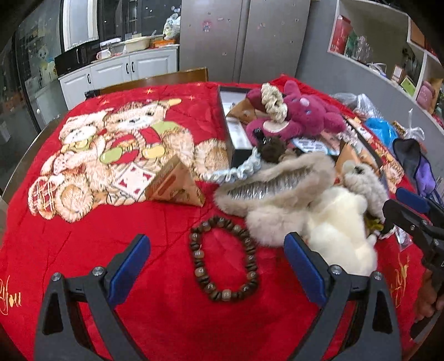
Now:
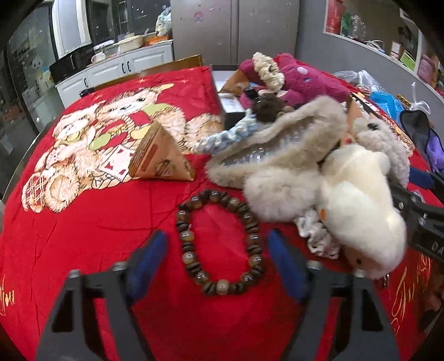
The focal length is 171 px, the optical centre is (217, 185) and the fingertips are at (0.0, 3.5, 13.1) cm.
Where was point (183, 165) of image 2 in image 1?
[196, 193]
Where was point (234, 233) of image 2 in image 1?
[236, 253]
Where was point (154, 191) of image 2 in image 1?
[168, 212]
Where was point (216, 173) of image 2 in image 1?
[224, 203]
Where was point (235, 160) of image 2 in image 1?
[240, 192]
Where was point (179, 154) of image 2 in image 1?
[193, 184]
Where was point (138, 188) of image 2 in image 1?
[153, 209]
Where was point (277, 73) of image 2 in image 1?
[281, 105]
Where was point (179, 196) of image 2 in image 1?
[190, 219]
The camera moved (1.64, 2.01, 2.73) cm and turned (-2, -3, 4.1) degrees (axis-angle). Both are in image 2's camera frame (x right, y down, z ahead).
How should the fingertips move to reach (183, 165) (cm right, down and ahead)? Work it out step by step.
In image 1: (196, 193)
Lens distortion: small
Corrected for the turn = (196, 193) rotated by (2, 3, -4.1) degrees = (205, 188)
Parallax in y = 188 − 165 = 23 px
Pixels from centre = 188 − 185 = 3 px
Depth = (focal length × move down − pixels from centre × move ahead) ÷ parallax = (171 × 2.01 − 3 × 2.73) ÷ 23 = (343.71 − 8.19) ÷ 23 = 335.52 ÷ 23 = 14.6 cm
Right of the camera = (x − centre x) × depth ÷ focal length = (183 − 217) × 14.6 ÷ 171 = -2.9 cm
Down from the camera = (y − centre y) × depth ÷ focal length = (165 − 185) × 14.6 ÷ 171 = -1.7 cm
From the fingertips = (right, down, depth) − fingertips = (-2.9, -1.7, 14.6) − (0.0, 3.5, 13.1) = (-2.9, -5.2, 1.5) cm
Between the fingers? no
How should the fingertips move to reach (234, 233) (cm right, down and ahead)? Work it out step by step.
In image 1: (236, 253)
Lens distortion: too large to triangulate
Estimated depth ≈ 11.9 cm
Right of the camera = (x − centre x) × depth ÷ focal length = (234 − 217) × 11.9 ÷ 171 = 1.2 cm
Down from the camera = (y − centre y) × depth ÷ focal length = (233 − 185) × 11.9 ÷ 171 = 3.3 cm
From the fingertips = (right, down, depth) − fingertips = (1.2, 3.3, 11.9) − (0.0, 3.5, 13.1) = (1.2, -0.2, -1.2) cm
Between the fingers? yes
